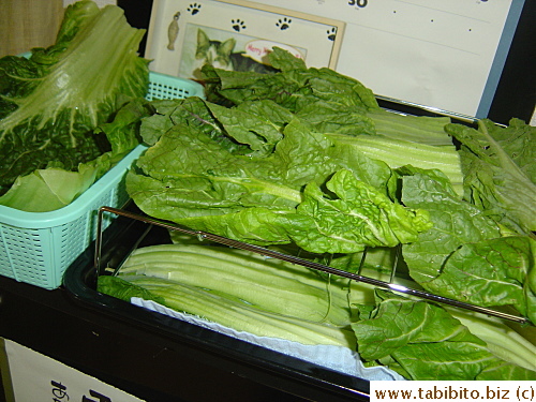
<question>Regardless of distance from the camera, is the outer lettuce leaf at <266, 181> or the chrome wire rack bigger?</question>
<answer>the chrome wire rack</answer>
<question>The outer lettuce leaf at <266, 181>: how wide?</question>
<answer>13.3 centimetres</answer>
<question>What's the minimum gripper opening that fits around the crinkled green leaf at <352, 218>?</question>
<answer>7.2 centimetres</answer>
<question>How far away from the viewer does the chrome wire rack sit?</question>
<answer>66.2 centimetres</answer>
